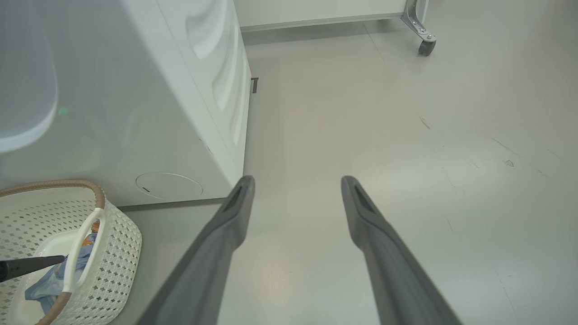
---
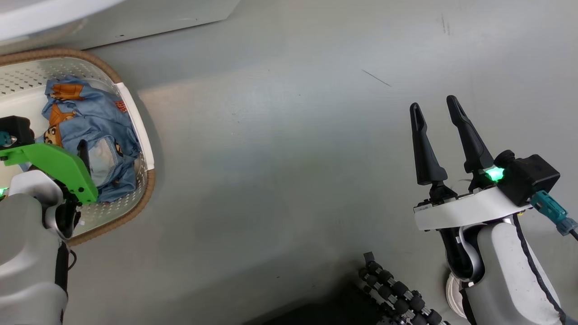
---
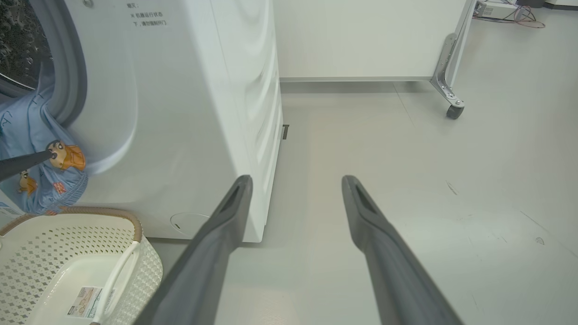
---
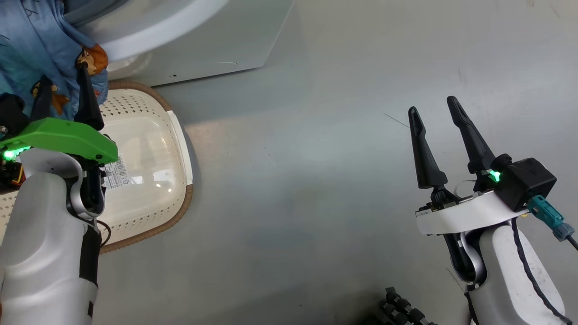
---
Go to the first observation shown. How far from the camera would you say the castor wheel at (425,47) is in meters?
0.757 m.
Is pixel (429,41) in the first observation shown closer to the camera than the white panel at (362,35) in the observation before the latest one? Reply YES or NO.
YES.
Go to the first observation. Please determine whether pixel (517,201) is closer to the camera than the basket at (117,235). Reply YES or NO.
NO.
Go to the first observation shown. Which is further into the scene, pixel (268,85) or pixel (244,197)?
Pixel (268,85).
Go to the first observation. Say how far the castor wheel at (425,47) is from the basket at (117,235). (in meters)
1.026 m.
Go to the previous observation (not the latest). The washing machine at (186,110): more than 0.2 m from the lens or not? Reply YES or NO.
YES.
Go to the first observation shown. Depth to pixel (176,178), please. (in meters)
0.389 m.
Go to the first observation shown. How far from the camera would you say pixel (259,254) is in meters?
0.424 m.
